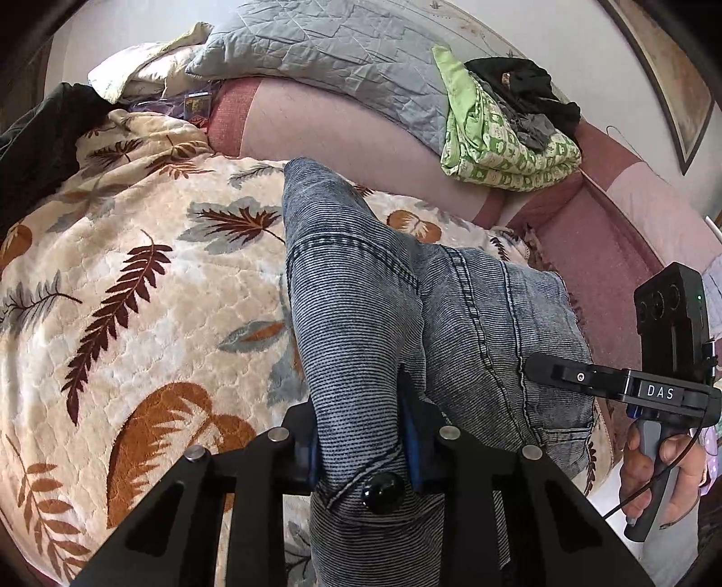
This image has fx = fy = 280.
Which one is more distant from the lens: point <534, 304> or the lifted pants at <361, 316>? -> point <534, 304>
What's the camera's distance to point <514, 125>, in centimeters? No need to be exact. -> 47 centimeters
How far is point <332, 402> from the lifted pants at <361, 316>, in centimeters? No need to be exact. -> 3 centimeters
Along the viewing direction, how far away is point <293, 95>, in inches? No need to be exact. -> 17 inches
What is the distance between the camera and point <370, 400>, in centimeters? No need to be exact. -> 9 centimeters
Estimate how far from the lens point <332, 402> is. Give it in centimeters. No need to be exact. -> 9 centimeters
